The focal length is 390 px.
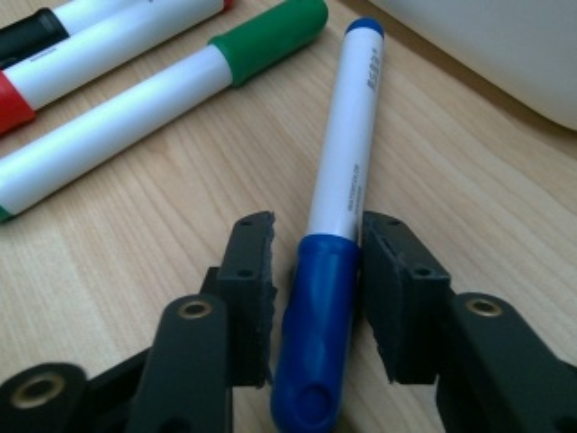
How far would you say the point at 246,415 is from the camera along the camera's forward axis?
9.3 cm

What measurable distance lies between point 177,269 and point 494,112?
0.121 meters

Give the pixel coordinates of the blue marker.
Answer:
(339,208)

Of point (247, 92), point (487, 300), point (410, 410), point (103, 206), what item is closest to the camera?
point (487, 300)

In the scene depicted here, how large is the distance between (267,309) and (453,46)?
0.114 meters

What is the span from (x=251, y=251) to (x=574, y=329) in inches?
3.69

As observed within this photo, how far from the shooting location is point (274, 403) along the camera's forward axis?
0.246ft

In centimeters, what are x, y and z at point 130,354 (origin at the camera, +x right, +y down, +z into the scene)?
(-4.1, 3.6, 10.2)

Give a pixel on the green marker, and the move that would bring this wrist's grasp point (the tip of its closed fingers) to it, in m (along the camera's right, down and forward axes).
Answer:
(127, 116), offset (-0.057, -0.037, 0.007)

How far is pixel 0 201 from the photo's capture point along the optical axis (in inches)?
4.32

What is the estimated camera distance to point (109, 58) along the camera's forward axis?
135mm

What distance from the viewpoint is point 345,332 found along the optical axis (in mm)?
82

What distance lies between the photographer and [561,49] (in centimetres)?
10.9

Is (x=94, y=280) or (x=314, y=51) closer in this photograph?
(x=94, y=280)

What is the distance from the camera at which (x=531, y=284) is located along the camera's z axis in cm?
11.2

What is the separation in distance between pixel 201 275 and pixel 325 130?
6.4 cm

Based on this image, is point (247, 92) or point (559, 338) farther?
point (247, 92)

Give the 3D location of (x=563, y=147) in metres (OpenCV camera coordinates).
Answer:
(0.094, -0.024, 0.134)

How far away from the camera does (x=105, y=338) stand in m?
0.103
